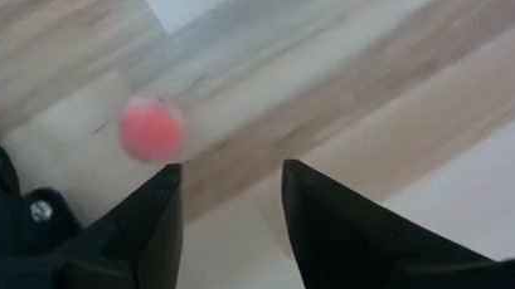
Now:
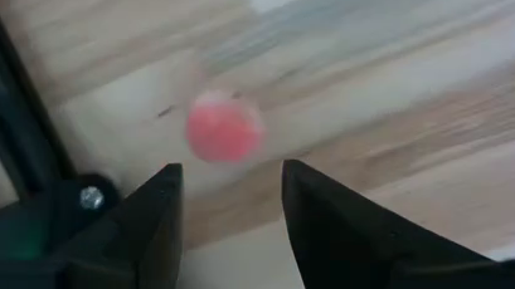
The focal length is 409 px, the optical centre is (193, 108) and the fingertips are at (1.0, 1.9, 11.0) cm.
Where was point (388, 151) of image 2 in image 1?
[290, 132]
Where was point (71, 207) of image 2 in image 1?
[29, 220]
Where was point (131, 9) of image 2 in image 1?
[59, 43]
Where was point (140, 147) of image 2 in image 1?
[82, 161]
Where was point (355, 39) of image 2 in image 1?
[248, 44]
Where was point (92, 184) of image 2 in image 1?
[41, 198]
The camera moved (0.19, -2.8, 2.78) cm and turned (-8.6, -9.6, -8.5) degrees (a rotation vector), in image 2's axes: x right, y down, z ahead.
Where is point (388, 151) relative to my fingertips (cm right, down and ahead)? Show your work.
In image 1: (290, 132)
Lens distortion: small
Corrected for the turn = (290, 132) rotated by (8.6, 9.6, 8.5) degrees = (366, 90)
Disparity in y = 90 - 151 = -61 px
Pixels from centre = 90 - 108 = -18 px
Depth = (focal length * move down - pixels from centre * move ahead) / disparity = (409 * (-2.8) - (-18) * 2.78) / (-61) = (-1145.2 - (-50.04)) / (-61) = -1095.16 / (-61) = 18.0 cm
Right of the camera = (x - centre x) * depth / focal length = (388 - 193) * 18.0 / 409 = 8.6 cm
Down from the camera = (y - centre y) * depth / focal length = (151 - 108) * 18.0 / 409 = 1.9 cm
Offset = (right, down, depth) - fingertips = (8.6, 1.9, 18.0) - (1.0, 1.9, 11.0) = (7.6, 0.0, 7.0) cm
Between the fingers? no
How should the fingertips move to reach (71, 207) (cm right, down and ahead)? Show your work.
In image 1: (29, 220)
Lens distortion: small
Corrected for the turn = (29, 220) rotated by (8.6, 9.6, 8.5) degrees = (98, 134)
Disparity in y = 134 - 207 = -73 px
Pixels from centre = 134 - 108 = 26 px
Depth = (focal length * move down - pixels from centre * move ahead) / disparity = (409 * (-2.8) - 26 * 2.78) / (-73) = (-1145.2 - 72.28) / (-73) = -1217.48 / (-73) = 16.7 cm
Right of the camera = (x - centre x) * depth / focal length = (71 - 193) * 16.7 / 409 = -5.0 cm
Down from the camera = (y - centre y) * depth / focal length = (207 - 108) * 16.7 / 409 = 4.0 cm
Offset = (right, down, depth) - fingertips = (-5.0, 4.0, 16.7) - (1.0, 1.9, 11.0) = (-6.0, 2.1, 5.7) cm
Between the fingers? no
